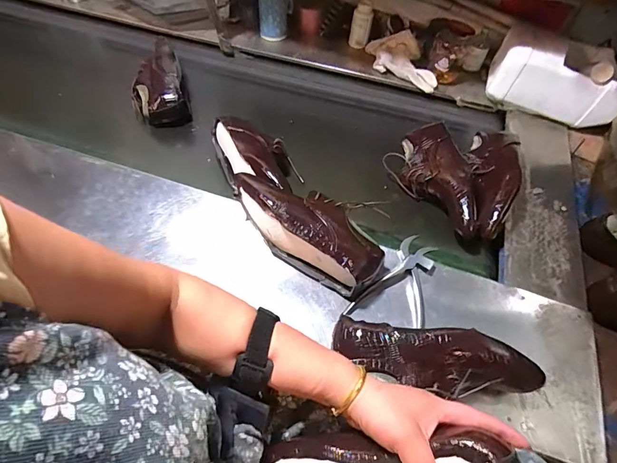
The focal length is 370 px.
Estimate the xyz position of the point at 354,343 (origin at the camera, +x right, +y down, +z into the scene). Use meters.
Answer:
(0.058, 0.140, 0.467)

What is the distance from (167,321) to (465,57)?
2.988 ft

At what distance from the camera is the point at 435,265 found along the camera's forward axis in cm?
59.2

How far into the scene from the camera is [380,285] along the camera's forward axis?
0.58 meters

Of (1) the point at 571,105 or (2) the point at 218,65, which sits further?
(2) the point at 218,65

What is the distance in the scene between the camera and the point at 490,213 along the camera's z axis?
632mm

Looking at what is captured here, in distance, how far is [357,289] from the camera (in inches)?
21.06

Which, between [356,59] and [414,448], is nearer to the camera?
[414,448]

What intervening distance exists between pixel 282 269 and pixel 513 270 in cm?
37.8

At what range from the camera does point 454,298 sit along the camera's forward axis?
1.861ft

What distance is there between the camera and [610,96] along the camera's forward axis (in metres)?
0.77

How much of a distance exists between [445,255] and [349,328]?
261mm

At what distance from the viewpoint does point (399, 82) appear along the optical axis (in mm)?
911

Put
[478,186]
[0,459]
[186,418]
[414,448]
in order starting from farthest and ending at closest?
[478,186], [414,448], [186,418], [0,459]

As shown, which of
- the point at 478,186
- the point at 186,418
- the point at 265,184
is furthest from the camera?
the point at 478,186

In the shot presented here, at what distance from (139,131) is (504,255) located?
786 mm

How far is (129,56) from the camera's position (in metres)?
0.94

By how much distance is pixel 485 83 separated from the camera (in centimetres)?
91.5

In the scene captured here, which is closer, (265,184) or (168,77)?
(265,184)

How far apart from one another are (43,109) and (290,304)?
3.285 feet

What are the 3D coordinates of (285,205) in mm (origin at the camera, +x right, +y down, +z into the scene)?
(-34, -39, 556)

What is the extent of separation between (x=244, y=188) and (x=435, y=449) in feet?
1.38

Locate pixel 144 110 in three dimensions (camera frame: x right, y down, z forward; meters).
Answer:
(-0.353, -0.262, 0.807)
